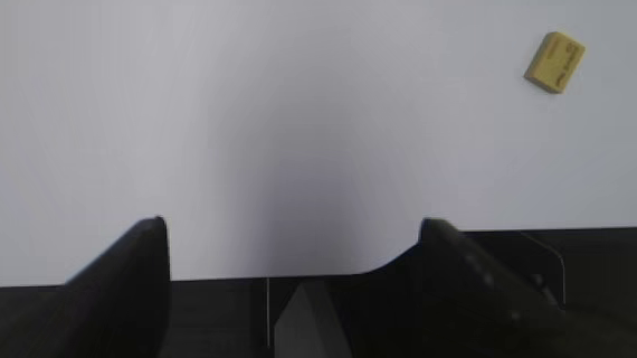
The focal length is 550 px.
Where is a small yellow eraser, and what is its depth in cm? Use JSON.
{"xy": [555, 60], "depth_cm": 32.7}
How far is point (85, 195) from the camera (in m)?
0.32
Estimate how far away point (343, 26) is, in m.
0.33
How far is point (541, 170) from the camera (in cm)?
34.0
